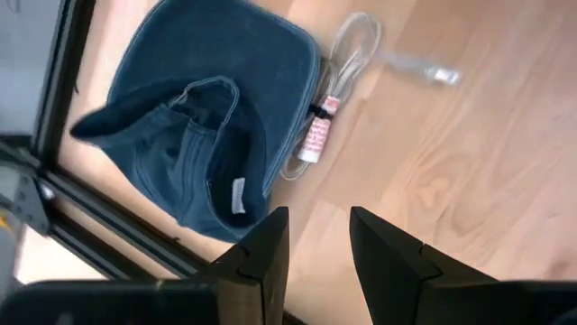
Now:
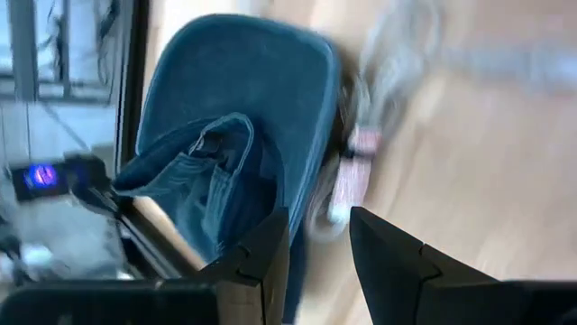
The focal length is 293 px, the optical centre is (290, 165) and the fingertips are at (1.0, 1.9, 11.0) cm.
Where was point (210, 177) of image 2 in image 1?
[183, 130]
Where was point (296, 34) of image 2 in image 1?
[276, 20]
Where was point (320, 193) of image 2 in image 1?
[295, 142]
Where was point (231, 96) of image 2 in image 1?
[213, 60]
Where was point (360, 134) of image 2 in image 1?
[329, 101]
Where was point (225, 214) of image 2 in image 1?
[210, 160]
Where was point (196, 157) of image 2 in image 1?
[174, 111]
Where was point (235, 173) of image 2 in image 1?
[222, 125]
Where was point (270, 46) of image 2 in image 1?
[252, 25]
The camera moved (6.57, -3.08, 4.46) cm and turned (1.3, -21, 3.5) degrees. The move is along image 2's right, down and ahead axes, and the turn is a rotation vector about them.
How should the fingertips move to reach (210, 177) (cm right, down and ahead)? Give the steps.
Match in image 1: (183, 130)
Lens distortion: small
Corrected for the turn = (183, 130) rotated by (-1.3, 21, -3.5) degrees = (293, 142)
Parallax in x = 293 - 210 = 83 px
Pixels from centre = 293 - 290 = 3 px
Depth = (focal length × move right - pixels from centre × move ahead) / parallax = (293 × 6.57 - 3 × 4.46) / 83 = (1925.01 - 13.38) / 83 = 1911.63 / 83 = 23.0 cm
Right of the camera = (x - centre x) × depth / focal length = (210 - 290) × 23.0 / 293 = -6.3 cm
Down from the camera = (y - centre y) × depth / focal length = (177 - 165) × 23.0 / 293 = 0.9 cm
Offset = (right, down, depth) - fingertips = (-6.3, 0.9, 23.0) - (1.0, 1.9, 11.0) = (-7.3, -1.0, 12.0) cm
Would closing now pinch that exact spot? no
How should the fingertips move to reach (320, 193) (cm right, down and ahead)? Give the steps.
Match in image 1: (295, 142)
Lens distortion: small
Corrected for the turn = (295, 142) rotated by (-1.3, 21, -3.5) degrees = (407, 143)
Parallax in x = 407 - 320 = 87 px
Pixels from centre = 407 - 290 = 117 px
Depth = (focal length × move right - pixels from centre × move ahead) / parallax = (293 × 6.57 - 117 × 4.46) / 87 = (1925.01 - 521.82) / 87 = 1403.19 / 87 = 16.1 cm
Right of the camera = (x - centre x) × depth / focal length = (320 - 290) × 16.1 / 293 = 1.6 cm
Down from the camera = (y - centre y) × depth / focal length = (193 - 165) × 16.1 / 293 = 1.5 cm
Offset = (right, down, depth) - fingertips = (1.6, 1.5, 16.1) - (1.0, 1.9, 11.0) = (0.6, -0.4, 5.1) cm
Would closing now pinch that exact spot? no
